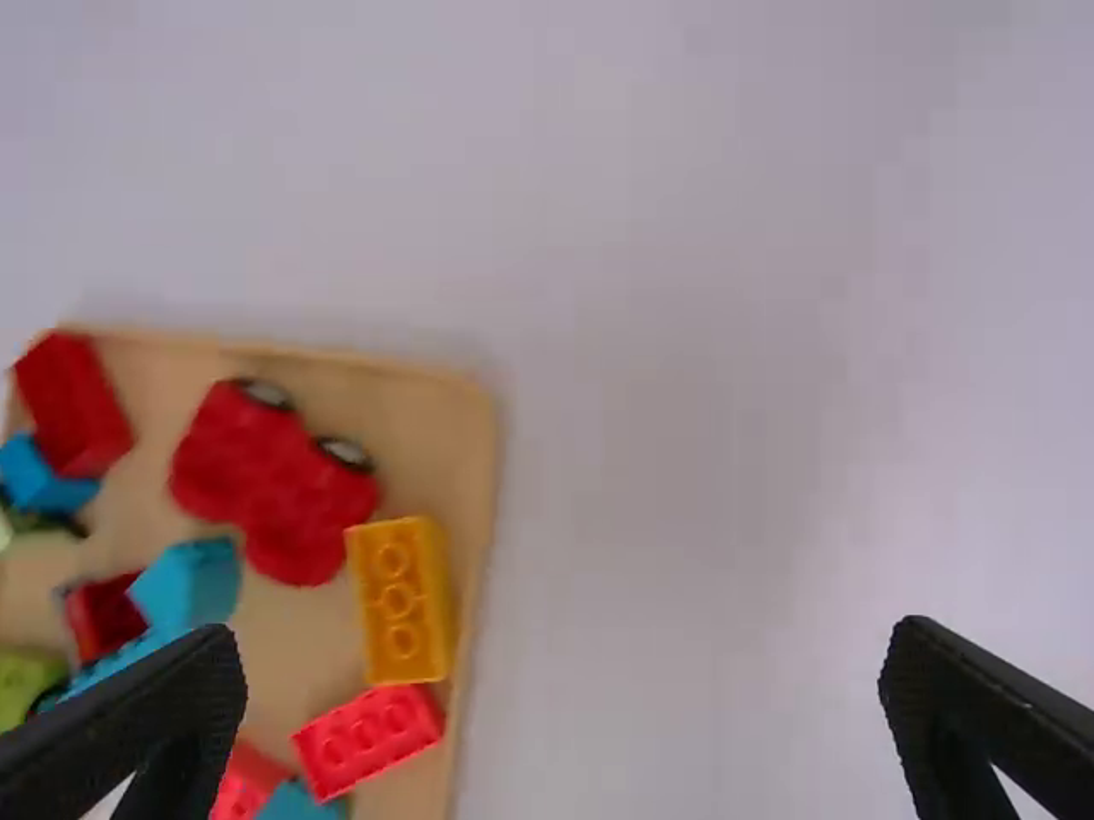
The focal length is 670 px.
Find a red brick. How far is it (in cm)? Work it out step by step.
Pixel: (368, 737)
Edge pixels: (350, 703), (387, 771)
Size in the image = √((387 - 350)² + (771 - 703)²) = 77 px
Real size ≈ 3.2 cm
Depth = focal length · real size / size in the image = 670 · 3.2 / 77 = 27.8 cm
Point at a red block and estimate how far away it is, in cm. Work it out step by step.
Pixel: (74, 402)
Edge pixels: (41, 338), (101, 474)
Size in the image = √((101 - 41)² + (474 - 338)²) = 149 px
Real size ≈ 7.2 cm
Depth = focal length · real size / size in the image = 670 · 7.2 / 149 = 32.4 cm
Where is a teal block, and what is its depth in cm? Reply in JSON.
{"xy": [192, 581], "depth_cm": 28.0}
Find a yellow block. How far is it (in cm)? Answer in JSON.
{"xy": [402, 598], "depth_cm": 26.8}
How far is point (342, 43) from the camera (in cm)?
31.5
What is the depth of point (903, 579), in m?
0.24
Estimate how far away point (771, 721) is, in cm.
24.9
